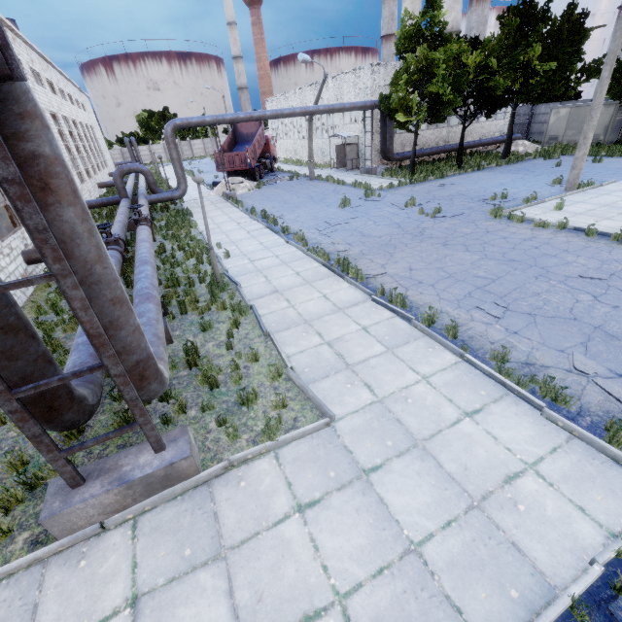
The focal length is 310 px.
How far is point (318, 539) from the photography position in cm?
374

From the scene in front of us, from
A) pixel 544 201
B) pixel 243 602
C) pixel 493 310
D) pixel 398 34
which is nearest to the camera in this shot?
pixel 243 602

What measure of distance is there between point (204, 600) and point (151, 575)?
75 cm

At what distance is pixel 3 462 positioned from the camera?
5.13 meters

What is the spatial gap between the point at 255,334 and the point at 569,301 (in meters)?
7.66

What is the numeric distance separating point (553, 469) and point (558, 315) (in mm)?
4300

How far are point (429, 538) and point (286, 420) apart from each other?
8.48 ft

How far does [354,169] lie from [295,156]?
14.5 metres

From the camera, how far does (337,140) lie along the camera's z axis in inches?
1259

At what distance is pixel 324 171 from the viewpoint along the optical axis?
31.7 m

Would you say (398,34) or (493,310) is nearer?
(493,310)

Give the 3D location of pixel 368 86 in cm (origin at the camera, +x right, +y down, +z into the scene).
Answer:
(476, -1853, 2561)

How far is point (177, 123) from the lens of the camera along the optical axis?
19234 mm

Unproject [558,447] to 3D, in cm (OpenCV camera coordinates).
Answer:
(353, 195, 443)

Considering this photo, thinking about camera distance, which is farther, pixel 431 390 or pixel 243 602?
pixel 431 390

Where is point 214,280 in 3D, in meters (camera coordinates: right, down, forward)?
(-3.13, -0.99, 10.06)

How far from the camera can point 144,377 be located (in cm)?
411

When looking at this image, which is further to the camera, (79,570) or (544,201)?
(544,201)

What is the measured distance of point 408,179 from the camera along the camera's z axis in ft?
76.3

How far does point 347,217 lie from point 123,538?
48.5ft

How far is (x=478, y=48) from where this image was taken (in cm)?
2208

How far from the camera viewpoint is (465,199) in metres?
16.7

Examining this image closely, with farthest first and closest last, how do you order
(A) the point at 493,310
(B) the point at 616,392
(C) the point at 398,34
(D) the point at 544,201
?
(C) the point at 398,34
(D) the point at 544,201
(A) the point at 493,310
(B) the point at 616,392
